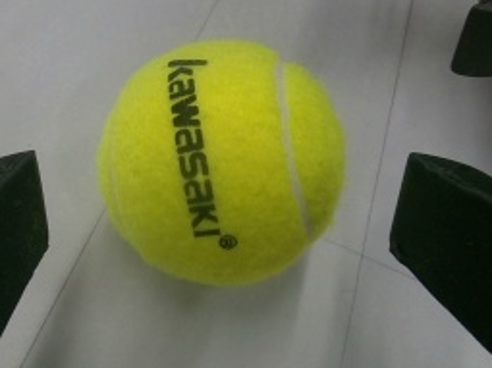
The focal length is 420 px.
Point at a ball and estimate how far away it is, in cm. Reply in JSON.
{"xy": [222, 160], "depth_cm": 8.7}
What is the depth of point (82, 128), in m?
0.15
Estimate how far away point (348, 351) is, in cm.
14.0
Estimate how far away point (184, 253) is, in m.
0.10
